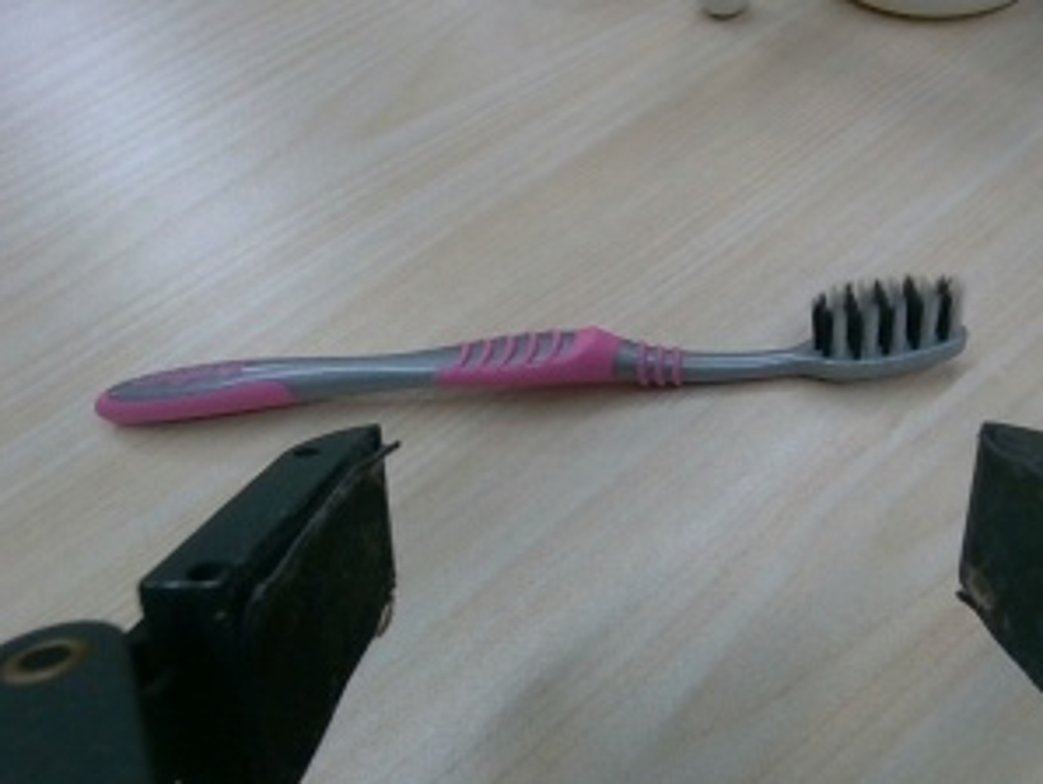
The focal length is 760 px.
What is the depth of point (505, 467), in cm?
15.4
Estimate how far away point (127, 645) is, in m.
0.063
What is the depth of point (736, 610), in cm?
13.4
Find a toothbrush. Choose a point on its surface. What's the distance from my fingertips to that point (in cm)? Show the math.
Where the fingertips would meet: pixel (681, 460), depth: about 11.4 cm
Toothbrush: pixel (887, 323), depth: about 15.2 cm
Forward = object depth - fingertip depth = 15.2 - 11.4 = 3.8 cm
Right of the fingertips: about 4.5 cm
Down from the fingertips: about -2.5 cm
Distance = sqrt(forward^2 + right^2 + down^2) = sqrt(3.8^2 + 4.5^2 + (-2.5)^2) = 6.4 cm
